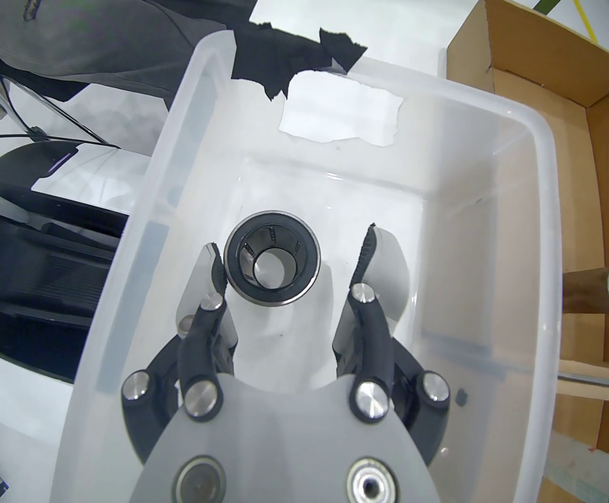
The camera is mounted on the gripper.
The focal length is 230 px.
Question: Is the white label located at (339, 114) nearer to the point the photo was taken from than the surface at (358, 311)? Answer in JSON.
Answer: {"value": false}

